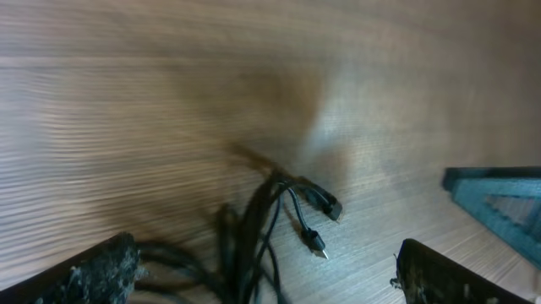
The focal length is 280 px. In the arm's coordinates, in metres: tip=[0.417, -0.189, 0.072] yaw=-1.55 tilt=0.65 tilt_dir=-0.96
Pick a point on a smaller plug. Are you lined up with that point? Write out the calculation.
Smaller plug: at (310, 236)
Where the gripper would land if it went straight down: (195, 195)
Offset right in the image ≈ 0.093 m
Offset up in the image ≈ -0.047 m
Image right, in the arm's axes = (cos(yaw), sin(yaw)) = (cos(-1.55), sin(-1.55)) = (0.021, -1.000)
Image up, in the arm's axes = (-sin(yaw), cos(yaw)) = (1.000, 0.021)
Move = offset right · image right + offset up · image up = 0.093 · (0.021, -1.000) + (-0.047) · (1.000, 0.021) = (-0.045, -0.094) m
Goal = tip + move = (0.417, -0.189) + (-0.045, -0.094) = (0.372, -0.283) m
Length of the move = √((-0.045)² + (-0.094)²) = 0.104 m
Lined up (within 0.02 m)? 0.104 ≥ 0.02, so no
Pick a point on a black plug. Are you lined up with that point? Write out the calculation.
Black plug: at (318, 197)
Where the gripper would land if it went straight down: (195, 195)
Offset right in the image ≈ 0.098 m
Offset up in the image ≈ -0.015 m
Image right, in the arm's axes = (cos(yaw), sin(yaw)) = (cos(-1.55), sin(-1.55)) = (0.021, -1.000)
Image up, in the arm's axes = (-sin(yaw), cos(yaw)) = (1.000, 0.021)
Move = offset right · image right + offset up · image up = 0.098 · (0.021, -1.000) + (-0.015) · (1.000, 0.021) = (-0.013, -0.098) m
Goal = tip + move = (0.417, -0.189) + (-0.013, -0.098) = (0.404, -0.287) m
Length of the move = √((-0.013)² + (-0.098)²) = 0.099 m
Lined up (within 0.02 m)? 0.099 ≥ 0.02, so no
